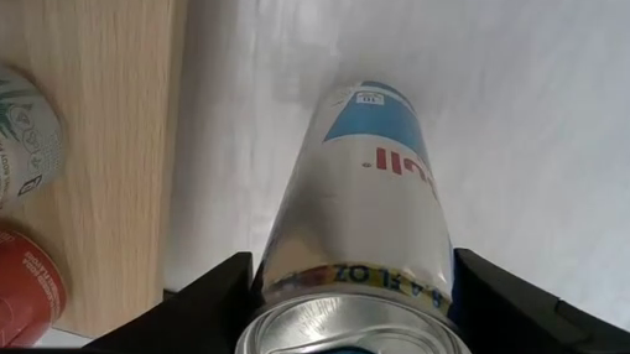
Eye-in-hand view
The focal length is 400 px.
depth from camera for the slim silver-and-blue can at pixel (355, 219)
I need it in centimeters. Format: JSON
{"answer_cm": 9.0}
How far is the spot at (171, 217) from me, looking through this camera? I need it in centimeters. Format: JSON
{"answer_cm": 23.2}
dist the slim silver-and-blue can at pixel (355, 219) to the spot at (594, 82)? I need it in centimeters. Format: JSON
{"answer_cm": 15.7}
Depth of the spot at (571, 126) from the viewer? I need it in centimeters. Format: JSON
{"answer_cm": 19.1}
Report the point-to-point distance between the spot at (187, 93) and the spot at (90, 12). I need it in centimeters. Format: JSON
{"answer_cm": 6.0}
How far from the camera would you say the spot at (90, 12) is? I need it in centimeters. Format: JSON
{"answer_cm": 15.1}
